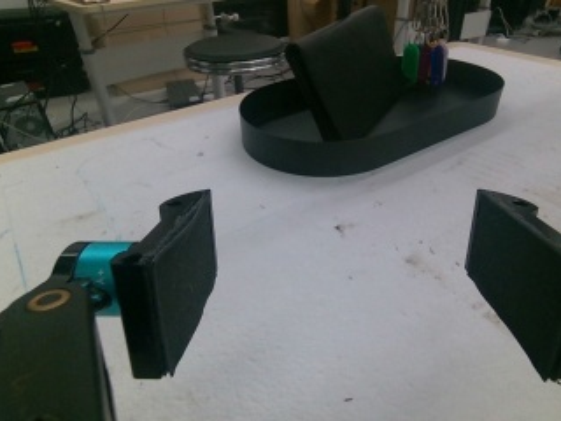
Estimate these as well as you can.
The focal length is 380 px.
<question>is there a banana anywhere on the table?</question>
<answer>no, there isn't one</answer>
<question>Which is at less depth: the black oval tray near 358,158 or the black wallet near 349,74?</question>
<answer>black oval tray</answer>
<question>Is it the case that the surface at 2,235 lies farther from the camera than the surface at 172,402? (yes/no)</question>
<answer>yes</answer>
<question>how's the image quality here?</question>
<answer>a bit soft and grainy</answer>
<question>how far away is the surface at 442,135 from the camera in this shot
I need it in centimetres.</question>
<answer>33.4</answer>
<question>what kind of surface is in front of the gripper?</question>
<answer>it's a white tabletop with some smudges and marks on it.</answer>
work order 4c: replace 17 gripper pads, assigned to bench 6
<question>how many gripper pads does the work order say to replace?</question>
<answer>it says to replace 17 gripper pads.</answer>
